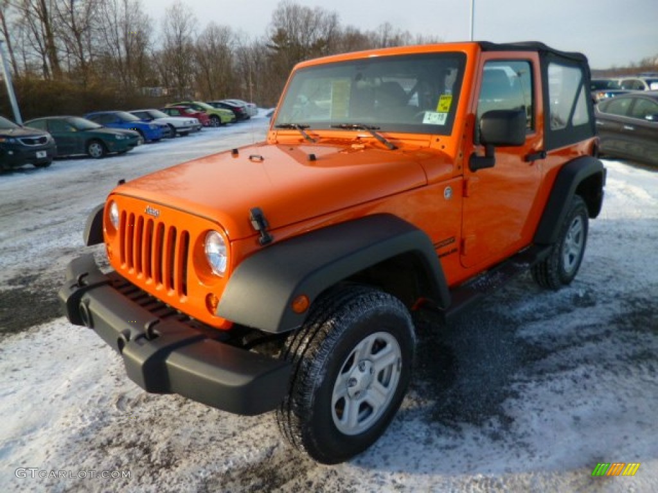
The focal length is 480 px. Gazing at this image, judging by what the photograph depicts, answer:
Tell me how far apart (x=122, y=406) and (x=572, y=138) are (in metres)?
3.99

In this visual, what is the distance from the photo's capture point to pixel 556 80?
3785 mm

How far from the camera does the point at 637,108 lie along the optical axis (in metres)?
9.84

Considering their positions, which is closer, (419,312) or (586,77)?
(419,312)

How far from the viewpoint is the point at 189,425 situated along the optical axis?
107 inches

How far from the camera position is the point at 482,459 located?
2.39 meters

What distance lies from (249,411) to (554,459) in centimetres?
158

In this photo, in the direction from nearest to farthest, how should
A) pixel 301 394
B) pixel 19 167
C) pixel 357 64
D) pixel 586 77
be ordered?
pixel 301 394 → pixel 357 64 → pixel 586 77 → pixel 19 167

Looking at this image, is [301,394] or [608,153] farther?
[608,153]

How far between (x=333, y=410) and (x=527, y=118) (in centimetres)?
248

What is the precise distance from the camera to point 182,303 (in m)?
2.24

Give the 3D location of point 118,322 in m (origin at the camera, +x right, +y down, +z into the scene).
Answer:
(-1.02, 0.37, 2.29)

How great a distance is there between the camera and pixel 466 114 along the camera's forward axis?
280cm

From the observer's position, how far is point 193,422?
2.73m

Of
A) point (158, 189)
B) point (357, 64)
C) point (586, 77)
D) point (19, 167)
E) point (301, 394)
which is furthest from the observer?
point (19, 167)

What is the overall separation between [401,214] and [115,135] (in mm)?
14242

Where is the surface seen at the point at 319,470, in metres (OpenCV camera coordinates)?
(-0.05, 1.12, 2.37)

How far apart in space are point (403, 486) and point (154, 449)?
132 cm

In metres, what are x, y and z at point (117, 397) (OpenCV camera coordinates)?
(-1.30, 0.93, 2.94)

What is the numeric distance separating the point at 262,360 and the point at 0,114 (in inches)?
1054

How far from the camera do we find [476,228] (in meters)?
3.06

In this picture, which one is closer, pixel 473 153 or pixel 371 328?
pixel 371 328

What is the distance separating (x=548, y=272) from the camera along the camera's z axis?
412 centimetres
